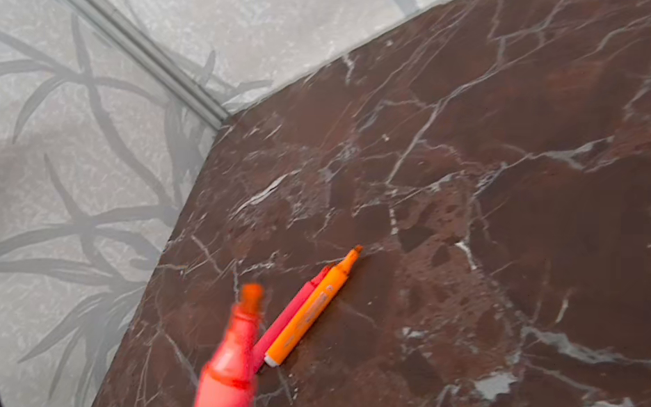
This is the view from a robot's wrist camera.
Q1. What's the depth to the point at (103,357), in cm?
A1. 68.4

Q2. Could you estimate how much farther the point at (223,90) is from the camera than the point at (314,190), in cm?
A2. 31.1

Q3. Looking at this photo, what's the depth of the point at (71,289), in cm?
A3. 66.6

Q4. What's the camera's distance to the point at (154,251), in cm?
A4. 77.7

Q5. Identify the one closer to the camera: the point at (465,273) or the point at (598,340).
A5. point at (598,340)

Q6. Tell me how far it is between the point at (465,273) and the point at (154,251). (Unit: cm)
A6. 57.8

